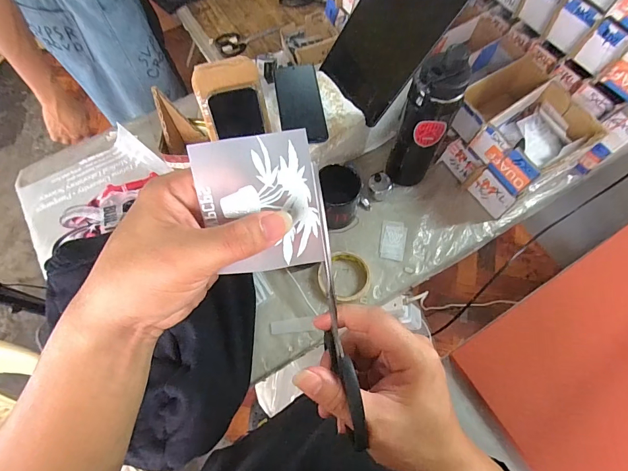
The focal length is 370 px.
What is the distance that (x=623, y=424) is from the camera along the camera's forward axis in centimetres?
45.7

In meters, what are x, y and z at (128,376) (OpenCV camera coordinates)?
(-0.118, 0.089, 0.235)

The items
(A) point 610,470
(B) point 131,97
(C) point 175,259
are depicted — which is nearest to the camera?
(C) point 175,259

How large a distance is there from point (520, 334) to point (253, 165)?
46.0 centimetres

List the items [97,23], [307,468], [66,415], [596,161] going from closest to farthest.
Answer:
[66,415] → [307,468] → [596,161] → [97,23]

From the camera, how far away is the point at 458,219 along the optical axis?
71.3 cm

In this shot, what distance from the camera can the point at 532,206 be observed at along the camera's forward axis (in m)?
0.735

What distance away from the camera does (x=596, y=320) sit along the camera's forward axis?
0.502 metres

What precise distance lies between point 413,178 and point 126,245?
62.3cm

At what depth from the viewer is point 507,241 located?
1.577 m

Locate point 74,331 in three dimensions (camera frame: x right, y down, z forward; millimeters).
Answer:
(-132, 53, 205)

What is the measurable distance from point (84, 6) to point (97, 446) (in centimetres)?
93.9

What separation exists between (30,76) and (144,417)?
718 millimetres

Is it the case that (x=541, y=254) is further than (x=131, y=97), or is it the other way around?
(x=541, y=254)

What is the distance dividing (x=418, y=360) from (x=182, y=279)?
15.7cm

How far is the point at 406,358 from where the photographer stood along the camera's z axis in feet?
0.798

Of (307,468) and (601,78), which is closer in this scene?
(307,468)

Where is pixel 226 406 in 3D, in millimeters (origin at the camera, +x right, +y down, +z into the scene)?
(-127, 249, 538)

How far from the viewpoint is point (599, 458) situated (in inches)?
17.34

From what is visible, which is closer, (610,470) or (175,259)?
(175,259)

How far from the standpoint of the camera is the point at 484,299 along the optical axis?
1375 millimetres

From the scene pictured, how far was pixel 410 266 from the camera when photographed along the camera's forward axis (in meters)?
0.673
